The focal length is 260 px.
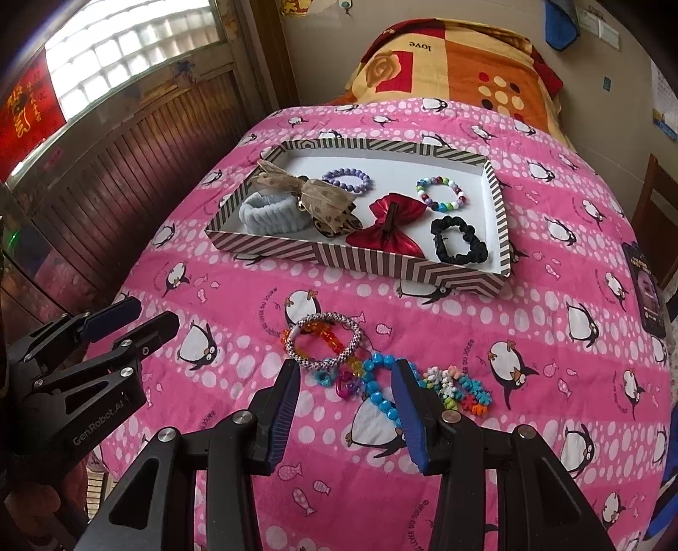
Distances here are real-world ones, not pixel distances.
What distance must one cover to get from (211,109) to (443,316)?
0.717 meters

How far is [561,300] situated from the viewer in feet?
0.688

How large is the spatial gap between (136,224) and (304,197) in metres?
0.436

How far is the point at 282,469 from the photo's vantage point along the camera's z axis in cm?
17.0

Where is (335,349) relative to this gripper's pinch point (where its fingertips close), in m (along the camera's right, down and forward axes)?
(-0.006, 0.004, 0.088)

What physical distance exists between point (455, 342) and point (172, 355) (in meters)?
0.283

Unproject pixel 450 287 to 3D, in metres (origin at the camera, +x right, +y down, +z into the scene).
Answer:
(0.102, -0.013, 0.229)

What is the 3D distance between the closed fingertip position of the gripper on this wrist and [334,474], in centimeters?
10.1

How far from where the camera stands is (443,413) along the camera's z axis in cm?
7.8

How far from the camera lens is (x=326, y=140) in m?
0.362

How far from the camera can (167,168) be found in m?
0.445

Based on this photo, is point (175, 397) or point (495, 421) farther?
point (175, 397)

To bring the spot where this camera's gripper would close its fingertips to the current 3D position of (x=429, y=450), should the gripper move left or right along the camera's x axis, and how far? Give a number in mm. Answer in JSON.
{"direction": "right", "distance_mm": 26}

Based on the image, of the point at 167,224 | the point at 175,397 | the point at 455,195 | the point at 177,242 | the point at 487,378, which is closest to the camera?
the point at 487,378

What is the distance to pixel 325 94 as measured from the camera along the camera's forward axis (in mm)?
688

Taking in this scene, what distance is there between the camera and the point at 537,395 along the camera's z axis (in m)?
0.168

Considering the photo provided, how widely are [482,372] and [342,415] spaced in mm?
120

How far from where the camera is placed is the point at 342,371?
20.8 centimetres

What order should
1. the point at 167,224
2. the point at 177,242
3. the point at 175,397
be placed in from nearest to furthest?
the point at 175,397, the point at 177,242, the point at 167,224

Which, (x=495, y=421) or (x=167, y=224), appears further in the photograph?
(x=167, y=224)

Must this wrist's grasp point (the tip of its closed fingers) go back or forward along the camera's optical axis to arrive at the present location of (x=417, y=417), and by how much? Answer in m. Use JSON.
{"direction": "back", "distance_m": 0.050}

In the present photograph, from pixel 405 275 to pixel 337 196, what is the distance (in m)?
0.102

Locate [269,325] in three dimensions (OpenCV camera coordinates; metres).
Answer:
(-0.068, 0.024, 0.241)

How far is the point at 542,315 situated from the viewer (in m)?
0.206

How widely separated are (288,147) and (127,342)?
402 mm

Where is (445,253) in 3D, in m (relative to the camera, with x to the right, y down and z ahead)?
(0.102, -0.046, 0.241)
